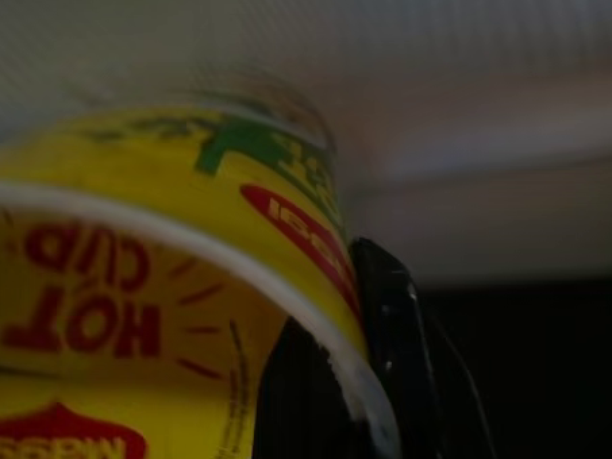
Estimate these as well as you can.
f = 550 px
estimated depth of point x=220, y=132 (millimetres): 90
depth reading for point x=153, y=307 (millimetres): 119
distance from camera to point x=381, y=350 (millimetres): 69
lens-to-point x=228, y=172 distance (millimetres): 76
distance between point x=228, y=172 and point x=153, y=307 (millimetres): 54
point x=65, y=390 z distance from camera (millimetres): 104
